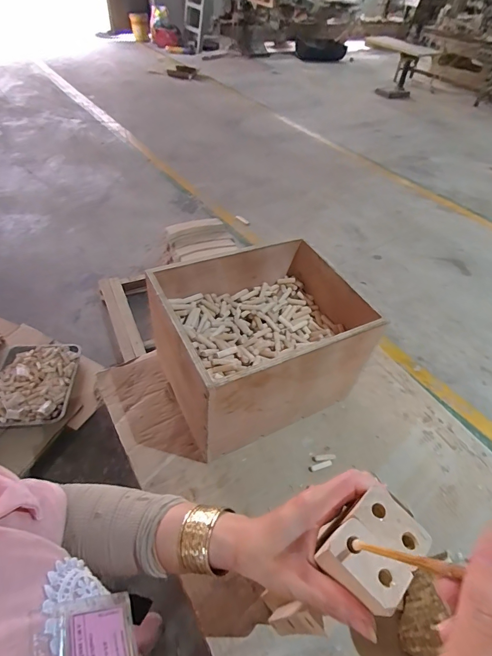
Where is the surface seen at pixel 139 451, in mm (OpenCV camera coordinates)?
(-193, 224, 647)

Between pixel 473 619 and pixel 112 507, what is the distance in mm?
321

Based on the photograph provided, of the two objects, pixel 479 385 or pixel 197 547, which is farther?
pixel 479 385

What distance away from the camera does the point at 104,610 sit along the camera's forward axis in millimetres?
258

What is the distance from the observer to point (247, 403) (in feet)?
1.759

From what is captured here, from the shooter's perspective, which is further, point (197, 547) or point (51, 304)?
point (51, 304)

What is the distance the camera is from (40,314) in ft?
7.602

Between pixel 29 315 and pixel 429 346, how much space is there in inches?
96.74

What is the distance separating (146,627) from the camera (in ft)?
3.685

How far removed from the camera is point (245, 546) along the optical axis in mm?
272

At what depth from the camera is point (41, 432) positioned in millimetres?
1429

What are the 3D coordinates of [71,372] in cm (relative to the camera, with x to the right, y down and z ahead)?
(-77.8, 20.0, 160.7)

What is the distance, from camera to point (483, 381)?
6.521 feet

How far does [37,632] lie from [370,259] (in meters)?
2.764

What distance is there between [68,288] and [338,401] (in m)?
2.161

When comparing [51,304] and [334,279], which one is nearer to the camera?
[334,279]

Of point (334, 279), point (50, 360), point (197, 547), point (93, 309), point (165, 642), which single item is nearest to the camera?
point (197, 547)

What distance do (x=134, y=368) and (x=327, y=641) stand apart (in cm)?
57.0

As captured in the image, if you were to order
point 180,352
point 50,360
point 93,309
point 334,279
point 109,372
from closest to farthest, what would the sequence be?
point 180,352
point 334,279
point 109,372
point 50,360
point 93,309

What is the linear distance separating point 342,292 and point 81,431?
1.554 meters

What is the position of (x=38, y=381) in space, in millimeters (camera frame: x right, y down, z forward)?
(-876, 229, 1527)

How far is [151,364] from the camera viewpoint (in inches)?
30.54

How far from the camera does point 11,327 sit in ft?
6.225
